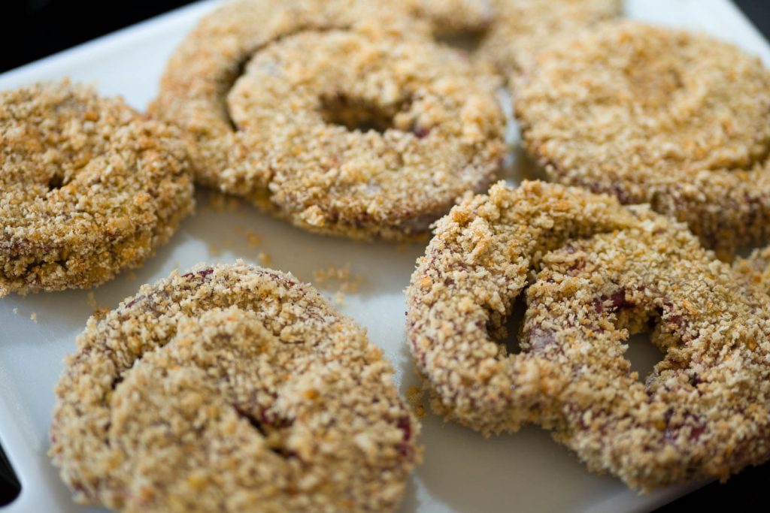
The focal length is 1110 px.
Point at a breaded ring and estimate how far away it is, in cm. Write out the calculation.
Pixel: (363, 132)
Edge pixels: (231, 116), (502, 149)
Span in the image = √((502 − 231)² + (149 − 116)²) = 273 px
Physical span ≈ 7.3 cm
Depth = focal length × physical span / span in the image = 1110 × 7.3 / 273 = 29.7 cm
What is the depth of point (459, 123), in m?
0.30
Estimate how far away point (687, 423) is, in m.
0.25
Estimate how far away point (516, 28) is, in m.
0.34
